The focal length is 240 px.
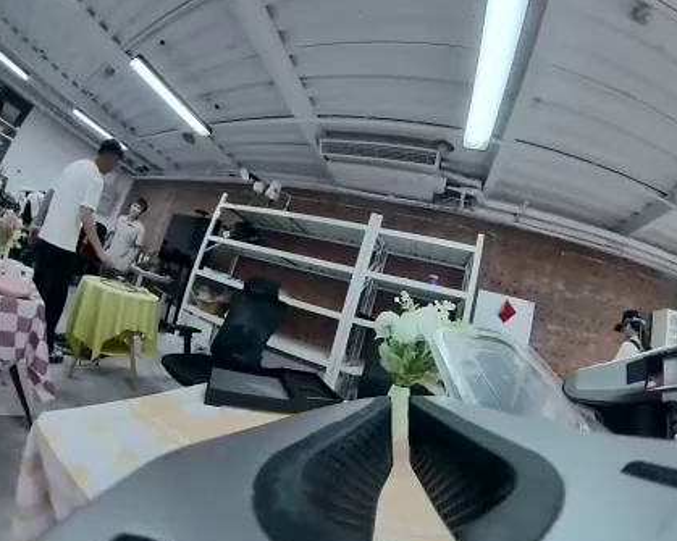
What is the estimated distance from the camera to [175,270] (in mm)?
3354

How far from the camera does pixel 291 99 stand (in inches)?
82.02

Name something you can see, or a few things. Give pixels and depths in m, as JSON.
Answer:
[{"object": "black tray", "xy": [260, 386], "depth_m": 0.603}]

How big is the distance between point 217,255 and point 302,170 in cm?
166.2

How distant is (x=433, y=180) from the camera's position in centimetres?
230.9

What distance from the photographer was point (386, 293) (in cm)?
265.1

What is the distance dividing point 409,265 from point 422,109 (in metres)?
1.613

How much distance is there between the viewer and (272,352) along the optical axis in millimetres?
2521

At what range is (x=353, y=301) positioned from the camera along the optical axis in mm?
2112

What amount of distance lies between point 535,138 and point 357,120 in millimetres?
1669

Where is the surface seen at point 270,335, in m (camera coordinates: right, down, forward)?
(-0.502, 0.463, 1.770)

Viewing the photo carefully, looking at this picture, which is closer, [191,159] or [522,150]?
[522,150]

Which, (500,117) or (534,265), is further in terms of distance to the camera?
(534,265)

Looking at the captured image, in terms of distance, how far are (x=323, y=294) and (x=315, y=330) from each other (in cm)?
42.2

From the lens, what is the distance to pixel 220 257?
10.598 ft

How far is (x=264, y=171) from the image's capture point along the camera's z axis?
12.638 ft

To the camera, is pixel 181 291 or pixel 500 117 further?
pixel 181 291

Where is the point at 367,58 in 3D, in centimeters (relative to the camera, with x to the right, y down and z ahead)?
(14.2, -168.4, 160.5)
